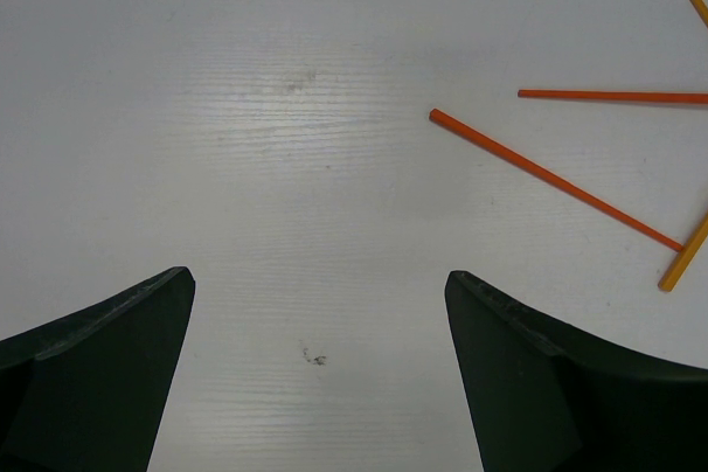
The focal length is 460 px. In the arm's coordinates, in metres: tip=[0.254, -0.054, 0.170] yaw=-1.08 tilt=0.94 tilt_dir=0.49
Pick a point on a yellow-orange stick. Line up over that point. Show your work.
Yellow-orange stick: pixel (705, 228)
Where the gripper would land: (329, 266)
Offset right in the picture ≈ 0.245 m
Offset up in the picture ≈ 0.024 m
Picture right, in the arm's axes = (cos(yaw), sin(yaw)) = (cos(-1.08), sin(-1.08)) = (0.471, -0.882)
Picture up, in the arm's axes = (-sin(yaw), cos(yaw)) = (0.882, 0.471)
Move = offset right × picture right + offset up × picture up = 0.245 × (0.471, -0.882) + 0.024 × (0.882, 0.471) = (0.137, -0.205) m
Goal = tip + move = (0.254, -0.054) + (0.137, -0.205) = (0.391, -0.259) m
Distance to move = √(0.137² + (-0.205)²) = 0.247 m
Lined up before moving (within 0.02 m)? 0.247 ≥ 0.02, so no
